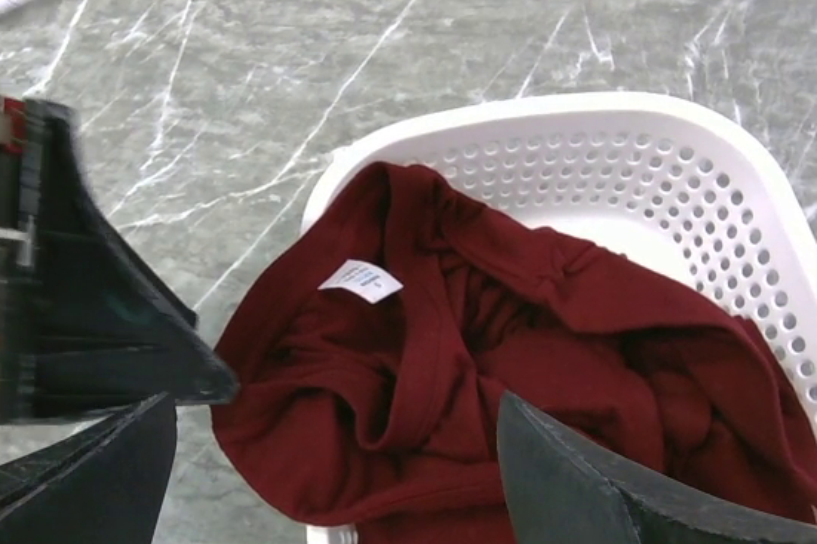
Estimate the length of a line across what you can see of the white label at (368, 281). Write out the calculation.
Actual size: about 3.2 cm
Endpoints: (334, 272), (397, 290)
Size in pixels = sqrt((397 - 334)^2 + (290 - 272)^2) = 66 px
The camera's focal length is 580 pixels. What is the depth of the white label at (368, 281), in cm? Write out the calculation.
Depth = focal length * actual size / size in pixels = 580 * 3.2 / 66 = 28.1 cm
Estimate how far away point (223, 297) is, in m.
0.39
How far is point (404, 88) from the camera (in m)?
0.43
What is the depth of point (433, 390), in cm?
27.0
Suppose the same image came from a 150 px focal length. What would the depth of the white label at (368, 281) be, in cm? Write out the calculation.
Depth = focal length * actual size / size in pixels = 150 * 3.2 / 66 = 7.3 cm
